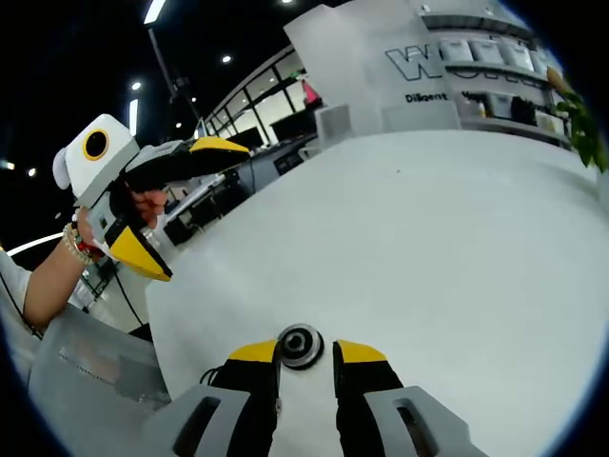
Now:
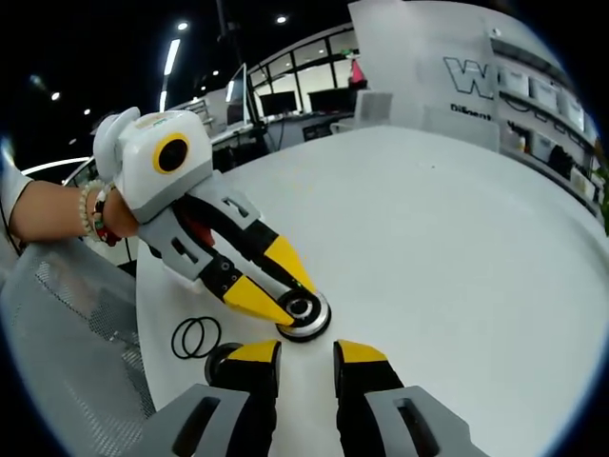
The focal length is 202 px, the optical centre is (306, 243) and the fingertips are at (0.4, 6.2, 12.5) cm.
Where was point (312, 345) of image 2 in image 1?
[310, 370]
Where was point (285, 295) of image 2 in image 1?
[283, 334]
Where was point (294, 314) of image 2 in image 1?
[291, 349]
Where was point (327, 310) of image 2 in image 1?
[320, 340]
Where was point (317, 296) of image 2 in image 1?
[307, 329]
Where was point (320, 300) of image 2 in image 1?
[312, 333]
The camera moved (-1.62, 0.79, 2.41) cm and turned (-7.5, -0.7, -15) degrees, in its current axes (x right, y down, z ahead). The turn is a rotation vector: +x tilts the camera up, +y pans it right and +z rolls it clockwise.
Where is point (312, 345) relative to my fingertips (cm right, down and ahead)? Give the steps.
In image 1: (310, 370)
Lens distortion: too large to triangulate
Depth ≈ 13.4 cm
Right of the camera ≈ 0.4 cm
Down from the camera ≈ 7.4 cm
From the fingertips = (right, down, depth) - fingertips = (0.4, 7.4, 13.4) - (0.4, 6.2, 12.5) = (0.0, 1.2, 0.9) cm
Between the fingers? maybe
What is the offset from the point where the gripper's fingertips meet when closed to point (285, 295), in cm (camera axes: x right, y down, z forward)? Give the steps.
In image 1: (283, 334)
Lens distortion: too large to triangulate
Depth ≈ 15.0 cm
Right of the camera = (x - centre x) · depth / focal length = (285 - 306) · 15.0 / 202 = -1.6 cm
Down from the camera = (y - centre y) · depth / focal length = (295 - 243) · 15.0 / 202 = 3.9 cm
From the fingertips = (right, down, depth) - fingertips = (-1.6, 3.9, 15.0) - (0.4, 6.2, 12.5) = (-2.0, -2.3, 2.5) cm
Between the fingers? no
